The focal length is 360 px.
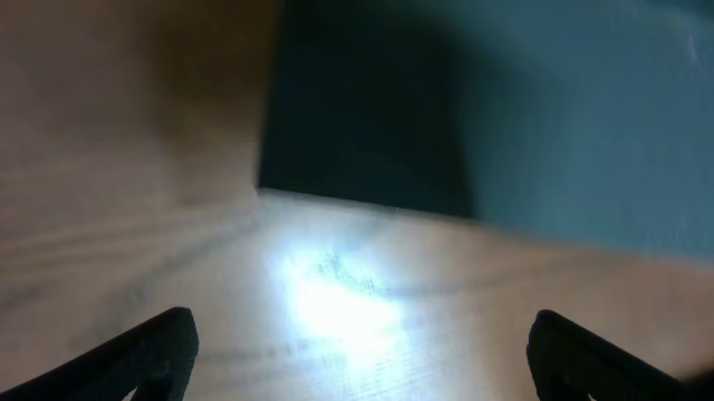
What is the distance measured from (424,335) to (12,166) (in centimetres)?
20.9

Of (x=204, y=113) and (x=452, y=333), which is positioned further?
(x=452, y=333)

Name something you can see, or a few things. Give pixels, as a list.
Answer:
- container (502, 111)

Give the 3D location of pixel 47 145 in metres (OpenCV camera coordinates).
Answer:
(-0.129, -0.023, 0.148)

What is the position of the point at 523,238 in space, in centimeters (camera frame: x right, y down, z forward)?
(9.3, 2.1, 20.4)

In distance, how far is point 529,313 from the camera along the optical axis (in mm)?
217

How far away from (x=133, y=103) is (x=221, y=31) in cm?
4.8

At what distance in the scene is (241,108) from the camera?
0.16 m

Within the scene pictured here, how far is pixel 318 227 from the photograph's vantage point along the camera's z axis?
0.586ft

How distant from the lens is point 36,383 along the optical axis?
5.9 cm

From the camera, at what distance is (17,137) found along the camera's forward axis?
0.476 feet

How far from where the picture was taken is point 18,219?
0.15 m

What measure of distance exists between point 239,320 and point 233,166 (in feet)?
0.25

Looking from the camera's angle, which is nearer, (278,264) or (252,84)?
(252,84)

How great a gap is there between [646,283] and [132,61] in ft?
1.02

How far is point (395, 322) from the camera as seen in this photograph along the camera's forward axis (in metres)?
0.20

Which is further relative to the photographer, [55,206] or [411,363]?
[411,363]

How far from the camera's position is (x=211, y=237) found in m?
0.17
